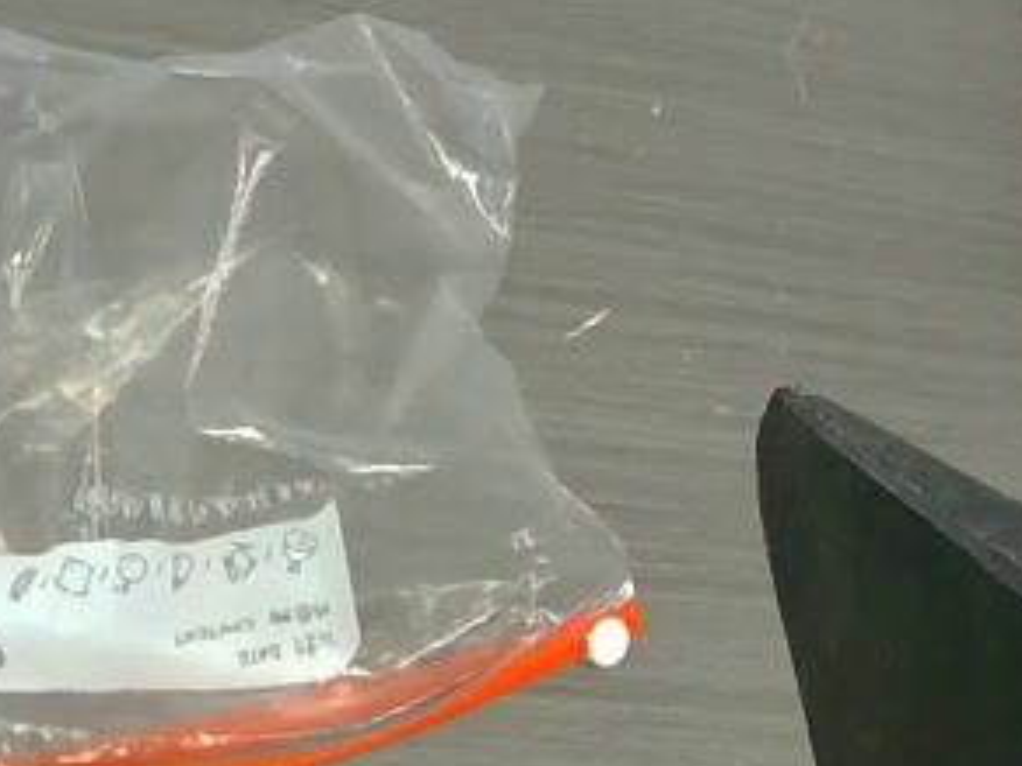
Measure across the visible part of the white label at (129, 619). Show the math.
Actual size ≈ 4.5 cm
Edges: (119, 544), (139, 690)
Size in pixels = sqrt((139 - 119)^2 + (690 - 544)^2) = 147 px
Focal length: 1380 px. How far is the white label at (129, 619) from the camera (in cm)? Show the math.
Depth = focal length * actual size / size in pixels = 1380 * 4.5 / 147 = 42.2 cm
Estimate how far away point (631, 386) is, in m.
0.526
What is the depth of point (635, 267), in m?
0.557
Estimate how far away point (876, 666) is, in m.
0.115
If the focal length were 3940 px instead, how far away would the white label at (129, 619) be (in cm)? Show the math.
Depth = focal length * actual size / size in pixels = 3940 * 4.5 / 147 = 120.6 cm
